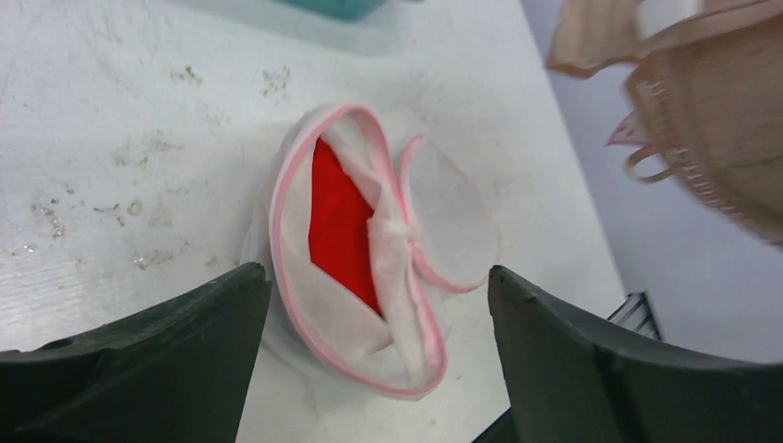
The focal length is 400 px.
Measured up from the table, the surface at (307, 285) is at 8.7 cm.
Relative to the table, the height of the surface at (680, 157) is 22.7 cm.
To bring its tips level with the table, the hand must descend 15.4 cm.
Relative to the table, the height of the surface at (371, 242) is 5.4 cm.
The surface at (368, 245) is 5.1 cm above the table.
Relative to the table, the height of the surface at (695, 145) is 23.4 cm.
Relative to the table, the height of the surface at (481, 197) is 0.0 cm.
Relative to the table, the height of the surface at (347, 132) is 6.6 cm.
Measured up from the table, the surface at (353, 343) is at 7.8 cm.
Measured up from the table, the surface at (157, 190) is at 0.0 cm.
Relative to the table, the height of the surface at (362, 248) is 5.1 cm.
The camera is 27.3 cm above the table.
